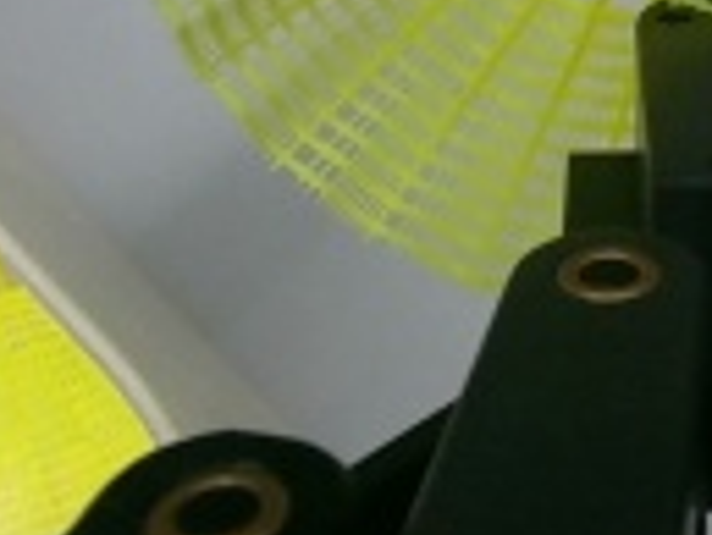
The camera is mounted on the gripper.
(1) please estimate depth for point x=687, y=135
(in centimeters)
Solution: 8.8 centimeters.
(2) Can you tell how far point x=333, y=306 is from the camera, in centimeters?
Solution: 27.3 centimeters.
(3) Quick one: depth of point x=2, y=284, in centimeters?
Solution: 23.6 centimeters.
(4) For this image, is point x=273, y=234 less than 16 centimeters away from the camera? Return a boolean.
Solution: False
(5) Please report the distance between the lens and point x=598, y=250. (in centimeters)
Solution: 7.9 centimeters.
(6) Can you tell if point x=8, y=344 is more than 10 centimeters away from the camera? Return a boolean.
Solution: True
